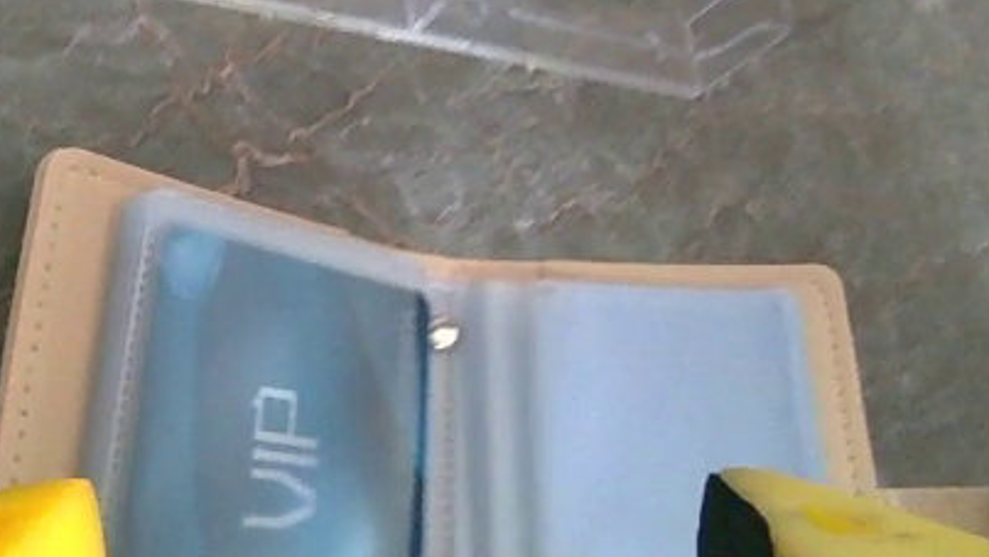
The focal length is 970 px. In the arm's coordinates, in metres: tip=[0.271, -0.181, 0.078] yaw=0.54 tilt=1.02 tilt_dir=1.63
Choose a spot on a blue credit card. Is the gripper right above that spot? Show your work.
Blue credit card: at (266, 514)
Where the gripper would land: (169, 541)
Error right in the picture: about 0.014 m
Error up in the picture: about 0.004 m
Picture right, in the arm's axes = (cos(yaw), sin(yaw)) = (cos(0.54), sin(0.54)) = (0.858, 0.514)
Picture up, in the arm's axes = (-sin(yaw), cos(yaw)) = (-0.514, 0.858)
Move = error right * picture right + error up * picture up = 0.014 * (0.858, 0.514) + 0.004 * (-0.514, 0.858) = (0.010, 0.011) m
Goal = tip + move = (0.271, -0.181) + (0.010, 0.011) = (0.281, -0.170) m
Length of the move = sqrt(0.010^2 + 0.011^2) = 0.015 m
Lined up (within 0.02 m)? 0.015 < 0.02, so yes
